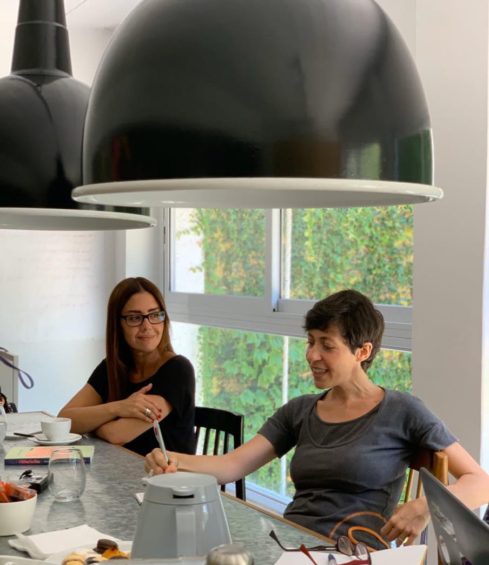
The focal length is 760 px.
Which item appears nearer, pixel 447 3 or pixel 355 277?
pixel 447 3

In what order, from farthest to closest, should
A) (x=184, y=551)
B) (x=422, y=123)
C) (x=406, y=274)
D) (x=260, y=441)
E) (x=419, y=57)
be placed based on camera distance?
(x=406, y=274) → (x=419, y=57) → (x=260, y=441) → (x=184, y=551) → (x=422, y=123)

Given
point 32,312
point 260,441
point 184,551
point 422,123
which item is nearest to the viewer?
point 422,123

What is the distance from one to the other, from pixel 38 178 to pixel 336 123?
0.68 meters

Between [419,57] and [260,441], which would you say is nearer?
[260,441]

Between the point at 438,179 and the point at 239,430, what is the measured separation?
3.51ft

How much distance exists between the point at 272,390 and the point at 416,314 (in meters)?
1.48

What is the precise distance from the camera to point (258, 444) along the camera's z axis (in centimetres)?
214

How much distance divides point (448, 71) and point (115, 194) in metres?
1.96

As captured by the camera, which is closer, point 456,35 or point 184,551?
point 184,551

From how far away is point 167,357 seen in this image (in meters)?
2.71

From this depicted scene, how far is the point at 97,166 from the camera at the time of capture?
724 mm

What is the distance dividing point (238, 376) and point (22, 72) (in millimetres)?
3128

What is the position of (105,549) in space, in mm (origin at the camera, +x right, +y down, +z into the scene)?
(-247, 477, 1350)

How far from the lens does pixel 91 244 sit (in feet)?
15.5

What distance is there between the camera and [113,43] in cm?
74

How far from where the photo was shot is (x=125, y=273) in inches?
185

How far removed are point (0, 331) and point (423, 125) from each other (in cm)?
400

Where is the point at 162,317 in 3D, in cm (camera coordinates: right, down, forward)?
(-30, 12, 271)

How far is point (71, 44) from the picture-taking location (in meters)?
4.56

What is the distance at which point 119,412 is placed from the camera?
2.47 meters

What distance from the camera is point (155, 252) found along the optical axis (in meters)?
4.86

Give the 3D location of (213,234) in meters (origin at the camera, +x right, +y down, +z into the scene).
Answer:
(-0.18, -0.28, 4.45)
